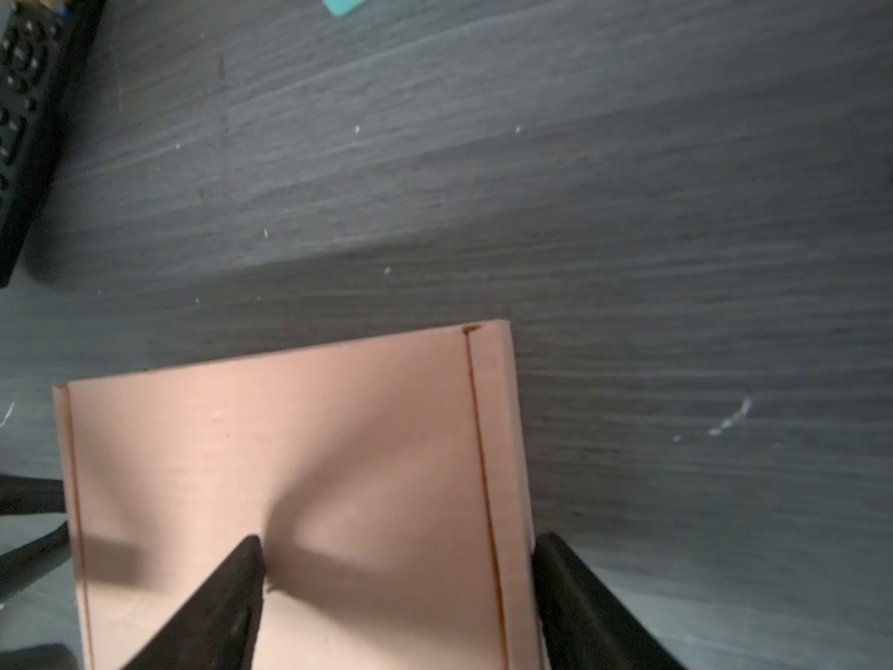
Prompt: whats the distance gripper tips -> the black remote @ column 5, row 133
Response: About 24.8 cm

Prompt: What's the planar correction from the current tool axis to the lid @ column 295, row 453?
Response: Left by 2.5 cm / up by 2.2 cm

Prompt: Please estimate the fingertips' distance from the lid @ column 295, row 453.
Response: About 3.5 cm

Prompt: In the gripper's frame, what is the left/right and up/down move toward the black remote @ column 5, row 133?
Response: Left by 18.4 cm / up by 8.9 cm

